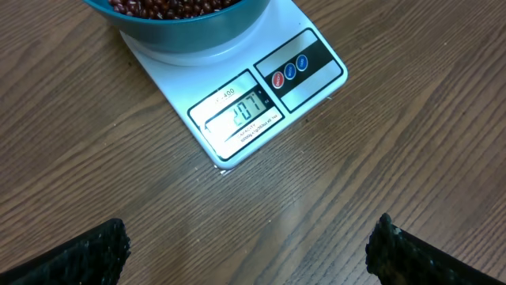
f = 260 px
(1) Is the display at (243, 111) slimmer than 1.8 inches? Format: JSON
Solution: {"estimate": true}
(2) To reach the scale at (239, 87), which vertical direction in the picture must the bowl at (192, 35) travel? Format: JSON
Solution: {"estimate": "down"}
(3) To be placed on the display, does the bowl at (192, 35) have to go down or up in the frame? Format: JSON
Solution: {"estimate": "down"}
